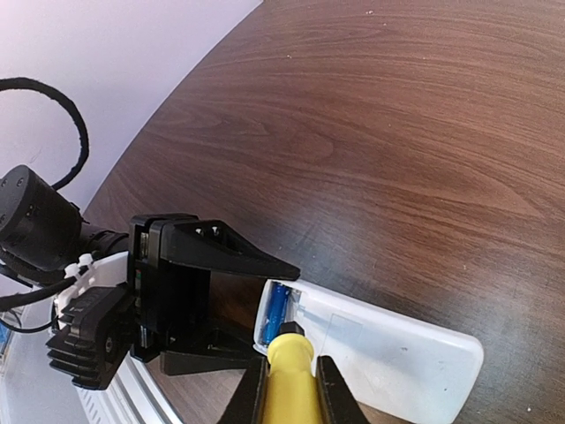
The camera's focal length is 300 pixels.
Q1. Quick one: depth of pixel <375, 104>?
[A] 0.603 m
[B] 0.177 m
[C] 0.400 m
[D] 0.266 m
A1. D

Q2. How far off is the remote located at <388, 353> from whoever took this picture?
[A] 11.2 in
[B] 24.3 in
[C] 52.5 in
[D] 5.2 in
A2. D

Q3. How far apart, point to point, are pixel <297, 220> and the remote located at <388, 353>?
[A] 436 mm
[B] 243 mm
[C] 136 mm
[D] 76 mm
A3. C

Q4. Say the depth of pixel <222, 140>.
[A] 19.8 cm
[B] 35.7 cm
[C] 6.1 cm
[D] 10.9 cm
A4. B

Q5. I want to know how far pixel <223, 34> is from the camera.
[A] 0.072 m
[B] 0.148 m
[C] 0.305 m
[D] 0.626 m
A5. D

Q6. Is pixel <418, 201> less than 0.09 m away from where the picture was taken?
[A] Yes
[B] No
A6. B

